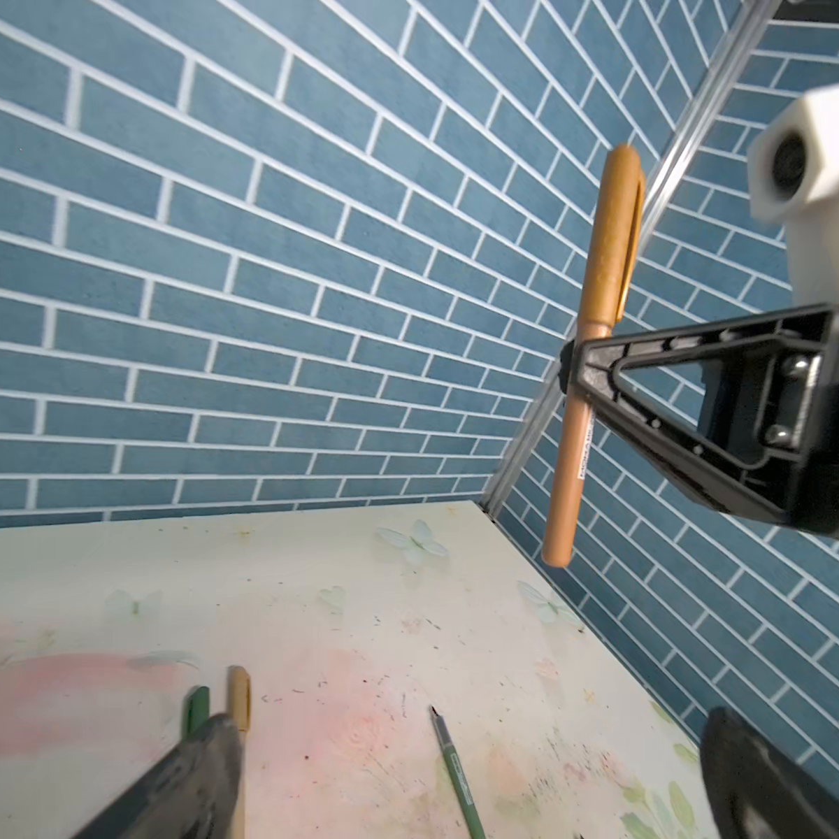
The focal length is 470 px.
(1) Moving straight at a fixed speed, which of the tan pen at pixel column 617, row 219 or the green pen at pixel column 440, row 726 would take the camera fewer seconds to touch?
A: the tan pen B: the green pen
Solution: A
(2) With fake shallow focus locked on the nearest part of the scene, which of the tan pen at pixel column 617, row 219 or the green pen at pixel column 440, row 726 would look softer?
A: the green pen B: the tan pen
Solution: A
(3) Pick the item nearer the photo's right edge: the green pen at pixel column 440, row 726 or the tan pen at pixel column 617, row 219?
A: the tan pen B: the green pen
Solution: A
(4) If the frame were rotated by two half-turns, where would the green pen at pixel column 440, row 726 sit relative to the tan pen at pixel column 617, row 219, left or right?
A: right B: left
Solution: B
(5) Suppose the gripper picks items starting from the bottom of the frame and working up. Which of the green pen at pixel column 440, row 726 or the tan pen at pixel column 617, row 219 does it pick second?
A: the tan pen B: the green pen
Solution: A
